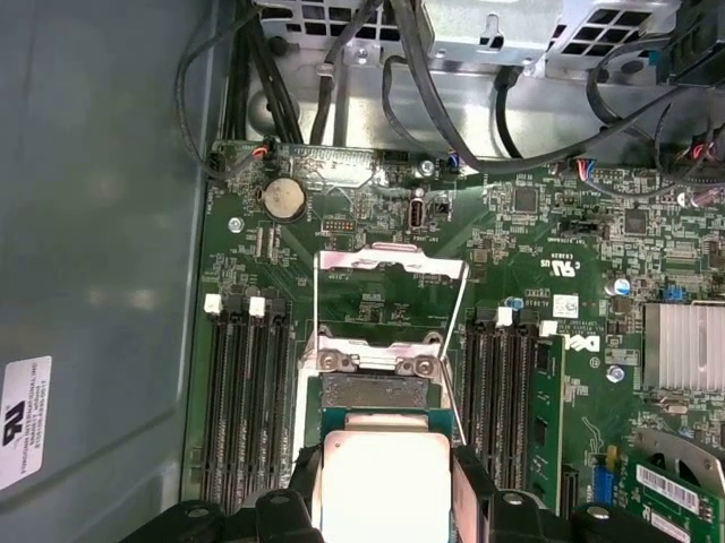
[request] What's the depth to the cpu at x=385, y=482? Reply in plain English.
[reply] Close to 14.6 cm.
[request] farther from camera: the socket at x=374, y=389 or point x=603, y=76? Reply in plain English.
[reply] It's point x=603, y=76.
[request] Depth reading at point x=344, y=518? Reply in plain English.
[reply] Roughly 14.6 cm from the viewpoint.
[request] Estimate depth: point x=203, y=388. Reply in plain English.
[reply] Roughly 21.8 cm from the viewpoint.
